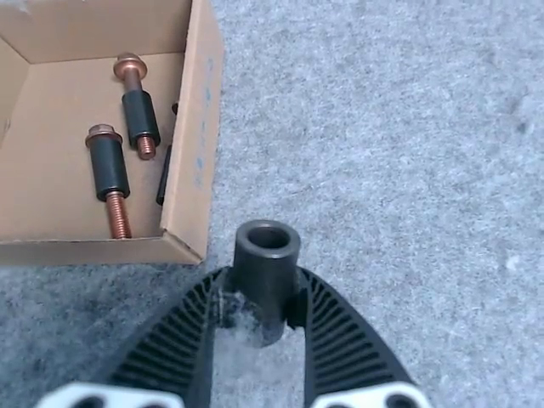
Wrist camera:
closest between the dark sleeve @ x=266, y=254 and the surface at x=9, y=358:
dark sleeve @ x=266, y=254
distance from camera to the surface at x=171, y=126 (centimetres):
24
the surface at x=284, y=20 z distance from camera (centimetres):
27
the surface at x=229, y=103 → the dark sleeve @ x=266, y=254 length (centimetres):
17
the surface at x=368, y=180 camera distance (centimetres):
22
range to the surface at x=80, y=257 (centimetres):
20
distance to the surface at x=229, y=103 minus distance to the surface at x=428, y=348 (centimetres):
7
dist the surface at x=9, y=358 to the surface at x=171, y=126 (centimetres):
16
